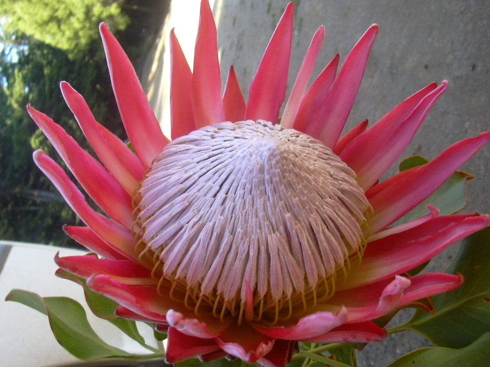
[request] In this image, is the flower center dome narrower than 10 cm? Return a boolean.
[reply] true
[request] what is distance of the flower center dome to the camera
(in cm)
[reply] About 23.0 cm from the camera.
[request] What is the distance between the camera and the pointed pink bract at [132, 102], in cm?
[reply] I'd estimate 26.1 cm.
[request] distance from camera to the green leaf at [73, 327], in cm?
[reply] Roughly 27.5 cm from the viewpoint.
